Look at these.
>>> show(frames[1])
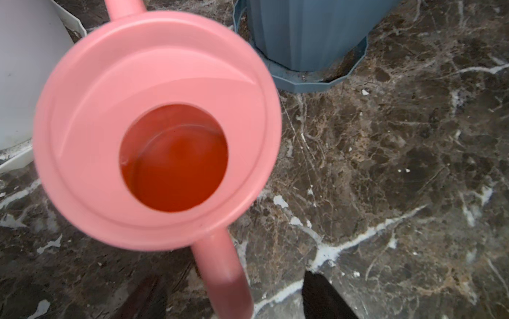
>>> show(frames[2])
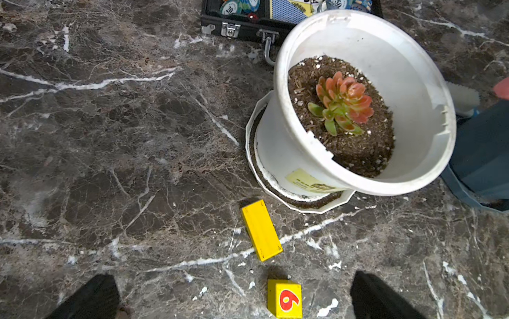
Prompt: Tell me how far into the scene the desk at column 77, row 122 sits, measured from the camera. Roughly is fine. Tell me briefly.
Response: Roughly 29 cm.

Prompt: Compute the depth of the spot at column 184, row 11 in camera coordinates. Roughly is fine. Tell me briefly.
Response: I'd estimate 36 cm.

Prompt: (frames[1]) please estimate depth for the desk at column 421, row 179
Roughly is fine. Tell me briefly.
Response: Looks like 24 cm.

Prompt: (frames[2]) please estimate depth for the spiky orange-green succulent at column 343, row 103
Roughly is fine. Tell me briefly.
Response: Approximately 25 cm.

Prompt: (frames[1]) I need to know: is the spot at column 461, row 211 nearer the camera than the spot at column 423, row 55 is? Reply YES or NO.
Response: YES

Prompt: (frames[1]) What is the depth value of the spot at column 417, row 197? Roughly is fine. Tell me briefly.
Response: 23 cm.

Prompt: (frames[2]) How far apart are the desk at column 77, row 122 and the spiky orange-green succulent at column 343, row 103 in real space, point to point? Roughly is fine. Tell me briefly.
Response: That's roughly 31 cm.

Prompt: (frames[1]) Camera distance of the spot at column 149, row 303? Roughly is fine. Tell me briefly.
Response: It's roughly 8 cm from the lens.

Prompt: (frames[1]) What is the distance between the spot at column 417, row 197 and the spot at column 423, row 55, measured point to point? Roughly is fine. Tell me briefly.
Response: About 15 cm, straight-line.

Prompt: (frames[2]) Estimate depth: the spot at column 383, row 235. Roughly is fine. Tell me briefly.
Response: Somewhere near 35 cm.

